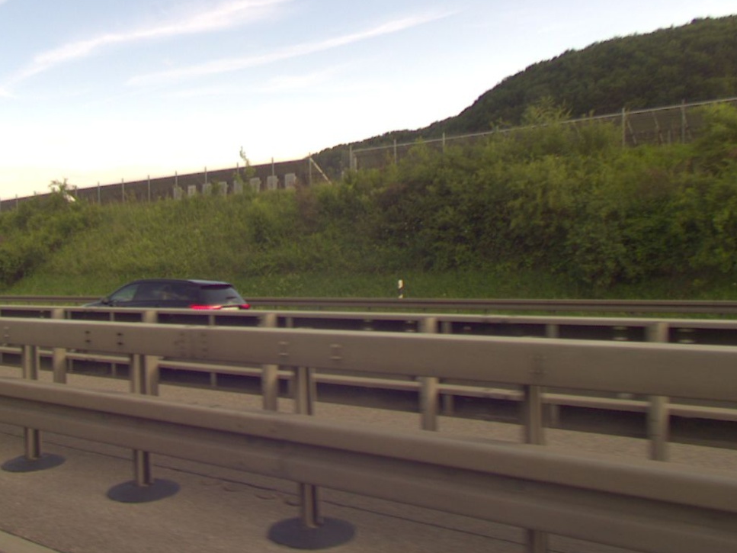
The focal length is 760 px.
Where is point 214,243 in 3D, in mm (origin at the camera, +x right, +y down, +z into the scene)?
(-7838, -1614, 37957)

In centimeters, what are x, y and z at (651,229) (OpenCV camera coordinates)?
(842, -138, 2516)

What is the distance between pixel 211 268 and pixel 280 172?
30.8ft

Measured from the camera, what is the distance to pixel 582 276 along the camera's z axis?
2622 centimetres

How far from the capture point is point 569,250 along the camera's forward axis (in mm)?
25733

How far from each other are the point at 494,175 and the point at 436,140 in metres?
7.45

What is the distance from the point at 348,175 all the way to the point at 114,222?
65.0ft

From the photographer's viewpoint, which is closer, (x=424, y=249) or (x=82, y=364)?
(x=82, y=364)

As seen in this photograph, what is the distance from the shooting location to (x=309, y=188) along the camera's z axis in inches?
1561

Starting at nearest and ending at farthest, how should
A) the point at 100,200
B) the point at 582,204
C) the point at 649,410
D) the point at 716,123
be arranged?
the point at 649,410 → the point at 582,204 → the point at 716,123 → the point at 100,200

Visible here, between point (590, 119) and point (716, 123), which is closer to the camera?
point (590, 119)

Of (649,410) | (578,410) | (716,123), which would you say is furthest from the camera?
(716,123)

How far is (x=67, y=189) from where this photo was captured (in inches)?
1988

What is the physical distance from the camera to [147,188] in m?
48.9

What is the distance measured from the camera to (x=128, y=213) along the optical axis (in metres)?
46.5

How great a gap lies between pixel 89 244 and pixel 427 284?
79.9ft

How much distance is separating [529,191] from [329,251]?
31.0 ft

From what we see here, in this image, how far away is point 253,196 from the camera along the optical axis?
41044 mm

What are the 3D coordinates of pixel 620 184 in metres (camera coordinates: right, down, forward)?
(7.92, -2.90, 26.46)

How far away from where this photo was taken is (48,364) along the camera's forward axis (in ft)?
24.4

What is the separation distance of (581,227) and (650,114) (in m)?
9.89

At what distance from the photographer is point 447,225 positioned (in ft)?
95.3

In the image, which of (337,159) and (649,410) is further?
(337,159)
